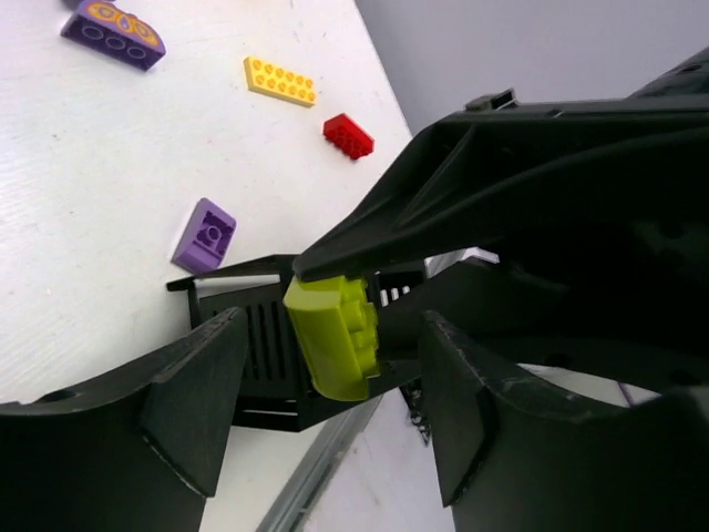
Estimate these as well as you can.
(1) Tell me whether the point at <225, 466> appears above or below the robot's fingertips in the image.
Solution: Below.
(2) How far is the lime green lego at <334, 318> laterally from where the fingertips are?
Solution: Right by 2 millimetres.
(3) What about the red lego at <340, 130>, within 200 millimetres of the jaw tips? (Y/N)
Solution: N.
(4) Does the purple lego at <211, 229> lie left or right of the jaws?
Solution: Left.
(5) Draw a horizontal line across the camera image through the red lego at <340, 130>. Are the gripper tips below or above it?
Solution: Below.
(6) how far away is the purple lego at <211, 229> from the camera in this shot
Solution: Approx. 366 millimetres.
